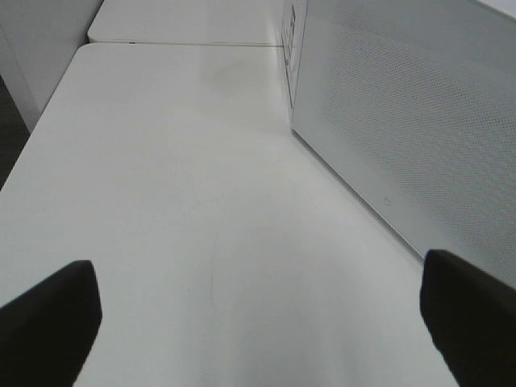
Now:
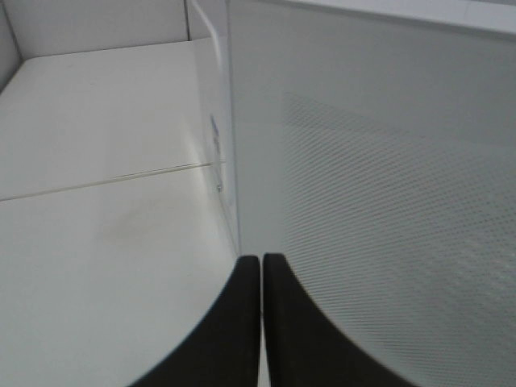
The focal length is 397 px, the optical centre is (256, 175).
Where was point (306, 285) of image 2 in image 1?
[329, 118]
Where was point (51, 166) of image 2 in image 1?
[168, 26]
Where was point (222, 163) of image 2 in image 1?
[294, 39]
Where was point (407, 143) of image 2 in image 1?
[391, 30]
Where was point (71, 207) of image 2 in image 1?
[183, 58]
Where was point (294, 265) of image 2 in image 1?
[324, 105]
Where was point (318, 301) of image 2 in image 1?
[333, 128]
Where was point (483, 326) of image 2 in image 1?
[406, 132]
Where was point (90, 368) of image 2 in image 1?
[196, 146]
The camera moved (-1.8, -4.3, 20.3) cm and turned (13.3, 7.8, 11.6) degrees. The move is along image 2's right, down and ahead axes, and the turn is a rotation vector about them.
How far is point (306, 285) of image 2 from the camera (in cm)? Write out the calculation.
Same point in image 1: (329, 118)
Lens distortion: small
With the camera's turn undone = (329, 118) rotated by (-13.3, -7.8, -11.6) degrees = (270, 203)
Disparity in y = 203 - 285 = -82 px
Pixels from centre = 203 - 175 = 28 px
Depth = (focal length * move down - pixels from centre * move ahead) / disparity = (397 * (-4.3) - 28 * 20.3) / (-82) = (-1707.1 - 568.4) / (-82) = -2275.5 / (-82) = 27.8 cm
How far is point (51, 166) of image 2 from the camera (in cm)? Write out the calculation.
Same point in image 1: (168, 26)
Lens distortion: small
With the camera's turn undone = (168, 26) rotated by (-13.3, -7.8, -11.6) degrees = (96, 145)
Disparity in x = 96 - 51 = 45 px
Pixels from centre = 96 - 256 = -160 px
Depth = (focal length * move right - pixels from centre * move ahead) / disparity = (397 * (-1.8) - (-160) * 20.3) / 45 = (-714.6 - (-3248)) / 45 = 2533.4 / 45 = 56.3 cm
